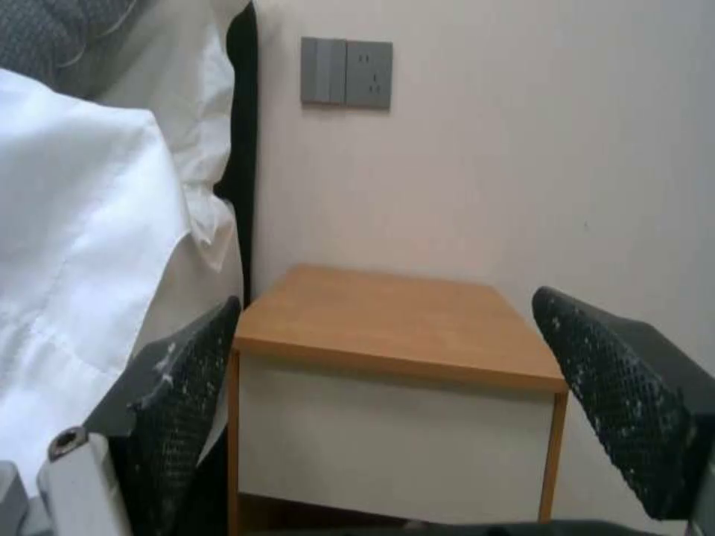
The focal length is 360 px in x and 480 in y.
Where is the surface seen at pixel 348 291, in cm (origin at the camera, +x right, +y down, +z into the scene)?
(-1.5, 2.1, 59.4)

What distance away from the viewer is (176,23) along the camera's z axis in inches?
20.46

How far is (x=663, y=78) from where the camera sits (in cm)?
63.9

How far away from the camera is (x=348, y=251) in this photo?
731 mm

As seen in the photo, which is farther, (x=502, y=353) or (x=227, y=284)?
(x=227, y=284)

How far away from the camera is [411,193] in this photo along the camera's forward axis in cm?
70.5

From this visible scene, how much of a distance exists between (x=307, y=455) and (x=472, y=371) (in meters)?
0.213

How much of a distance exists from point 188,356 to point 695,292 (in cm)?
92.5

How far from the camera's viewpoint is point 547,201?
0.690 m

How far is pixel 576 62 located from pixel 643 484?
727mm

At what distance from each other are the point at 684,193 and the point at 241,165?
0.826m

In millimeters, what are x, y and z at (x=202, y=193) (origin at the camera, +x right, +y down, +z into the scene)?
(-233, -91, 541)

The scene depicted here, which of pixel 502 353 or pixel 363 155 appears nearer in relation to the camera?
pixel 502 353

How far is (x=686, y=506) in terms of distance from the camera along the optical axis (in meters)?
0.077

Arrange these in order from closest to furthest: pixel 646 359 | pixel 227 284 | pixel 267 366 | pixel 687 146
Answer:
1. pixel 646 359
2. pixel 267 366
3. pixel 227 284
4. pixel 687 146

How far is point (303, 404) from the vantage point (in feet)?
1.431

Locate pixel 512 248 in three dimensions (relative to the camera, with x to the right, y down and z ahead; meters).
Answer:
(0.303, -0.038, 0.709)

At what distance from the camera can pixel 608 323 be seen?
0.097 metres

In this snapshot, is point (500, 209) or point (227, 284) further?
point (500, 209)

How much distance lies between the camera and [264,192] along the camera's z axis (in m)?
0.721

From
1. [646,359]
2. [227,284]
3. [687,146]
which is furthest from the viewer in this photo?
[687,146]

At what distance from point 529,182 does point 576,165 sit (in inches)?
3.49

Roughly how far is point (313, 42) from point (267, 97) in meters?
0.116
